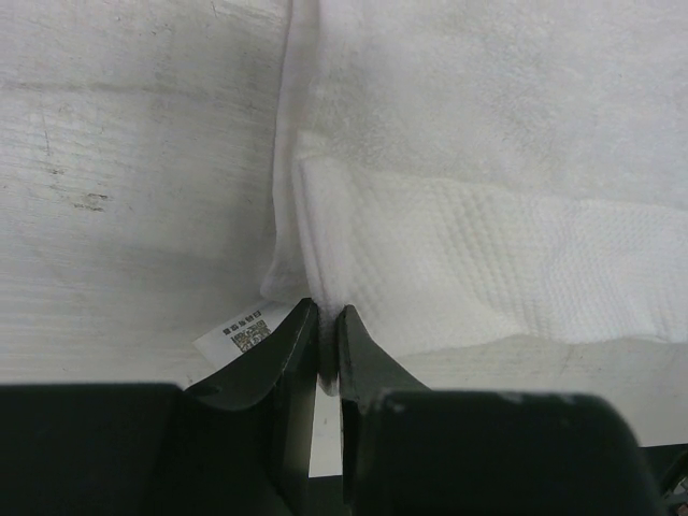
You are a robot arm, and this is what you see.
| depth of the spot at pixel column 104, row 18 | 4 inches. |
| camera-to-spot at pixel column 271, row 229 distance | 6 inches. |
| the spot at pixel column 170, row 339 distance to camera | 6 inches. |
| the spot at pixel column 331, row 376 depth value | 6 inches. |
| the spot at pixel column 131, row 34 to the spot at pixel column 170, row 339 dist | 4 inches. |
